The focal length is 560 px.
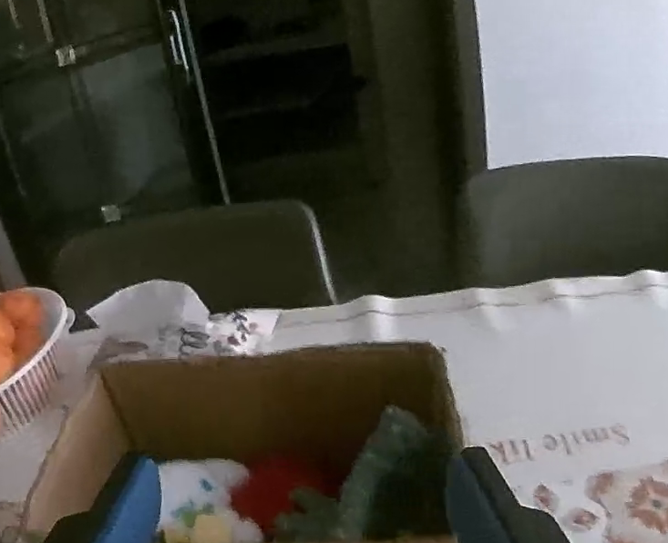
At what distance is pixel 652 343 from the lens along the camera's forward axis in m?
0.526

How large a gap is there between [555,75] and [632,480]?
1.188 meters

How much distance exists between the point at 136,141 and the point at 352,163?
25.34 inches

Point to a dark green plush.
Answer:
(384,478)

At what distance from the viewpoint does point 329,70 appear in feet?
5.070

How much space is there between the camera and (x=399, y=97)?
5.197 ft

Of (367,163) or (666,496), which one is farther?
(367,163)

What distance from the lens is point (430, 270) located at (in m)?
1.842

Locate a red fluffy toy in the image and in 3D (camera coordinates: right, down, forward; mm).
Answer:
(283, 489), at (-31, 138, 336)

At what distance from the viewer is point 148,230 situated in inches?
27.39

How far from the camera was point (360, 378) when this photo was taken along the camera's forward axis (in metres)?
0.355

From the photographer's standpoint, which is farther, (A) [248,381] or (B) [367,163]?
(B) [367,163]

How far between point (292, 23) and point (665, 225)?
1.158m

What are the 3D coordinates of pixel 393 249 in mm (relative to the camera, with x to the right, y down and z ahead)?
(192, -73, 1816)

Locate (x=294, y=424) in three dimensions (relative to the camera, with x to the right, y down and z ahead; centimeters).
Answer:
(-2.6, 10.5, 37.6)

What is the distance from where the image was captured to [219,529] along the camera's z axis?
0.306 m

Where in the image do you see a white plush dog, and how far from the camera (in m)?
(200, 478), 0.329 m

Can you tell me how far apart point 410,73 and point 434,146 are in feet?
0.765

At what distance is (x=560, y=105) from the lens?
134.7cm

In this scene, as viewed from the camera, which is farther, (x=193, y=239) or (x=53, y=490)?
(x=193, y=239)
